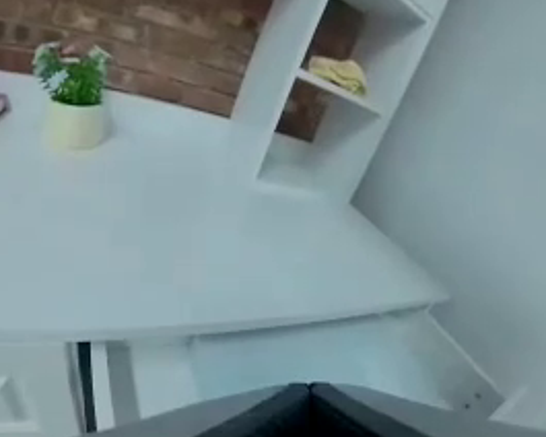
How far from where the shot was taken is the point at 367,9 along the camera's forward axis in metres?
0.713

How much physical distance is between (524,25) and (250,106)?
86.7 centimetres

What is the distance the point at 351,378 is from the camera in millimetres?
373

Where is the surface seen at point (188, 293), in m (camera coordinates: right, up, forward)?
(-0.095, -0.083, 0.338)

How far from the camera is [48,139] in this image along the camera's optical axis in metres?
0.500

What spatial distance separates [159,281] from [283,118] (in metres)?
0.734

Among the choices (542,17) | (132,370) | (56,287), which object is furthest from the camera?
(542,17)

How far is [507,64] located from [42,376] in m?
1.216

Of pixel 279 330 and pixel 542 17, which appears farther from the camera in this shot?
pixel 542 17

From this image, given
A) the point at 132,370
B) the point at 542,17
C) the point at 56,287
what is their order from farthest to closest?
the point at 542,17 > the point at 132,370 > the point at 56,287

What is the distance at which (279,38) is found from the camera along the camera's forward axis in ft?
2.050

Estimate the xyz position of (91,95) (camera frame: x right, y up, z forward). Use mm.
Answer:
(-329, 222, 510)

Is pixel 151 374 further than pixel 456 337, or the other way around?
pixel 456 337

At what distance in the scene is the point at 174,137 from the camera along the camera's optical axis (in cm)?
76.1

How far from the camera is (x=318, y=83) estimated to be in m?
0.597

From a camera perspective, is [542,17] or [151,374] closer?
[151,374]

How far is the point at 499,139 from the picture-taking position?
0.753 metres

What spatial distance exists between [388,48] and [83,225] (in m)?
0.772

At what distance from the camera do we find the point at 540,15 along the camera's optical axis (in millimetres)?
633

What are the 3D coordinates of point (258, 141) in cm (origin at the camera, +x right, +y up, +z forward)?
(-3.2, 16.4, 64.9)

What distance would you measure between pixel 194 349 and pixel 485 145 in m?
0.928

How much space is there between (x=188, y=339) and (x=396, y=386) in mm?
297

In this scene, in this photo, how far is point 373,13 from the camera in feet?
2.368
